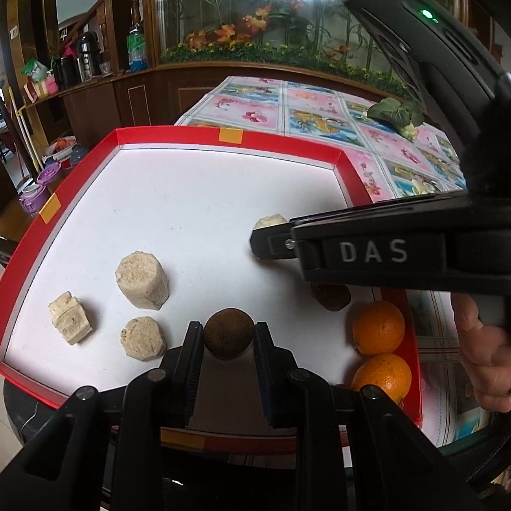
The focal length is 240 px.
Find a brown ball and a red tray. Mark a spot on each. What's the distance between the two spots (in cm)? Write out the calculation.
Brown ball: at (229, 339), depth: about 11.1 cm
Red tray: at (168, 132), depth: about 23.0 cm
Offset in the image plane: about 19.2 cm
Depth offset = 23.0 - 11.1 = 11.9 cm
Straight-line distance = sqrt(offset in the image plane^2 + depth offset^2) = sqrt(19.2^2 + 11.9^2) = 22.6 cm
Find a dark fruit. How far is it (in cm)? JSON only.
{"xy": [331, 296], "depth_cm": 13.5}
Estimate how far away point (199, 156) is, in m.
0.235
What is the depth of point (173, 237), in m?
0.168
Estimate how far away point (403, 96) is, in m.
0.857
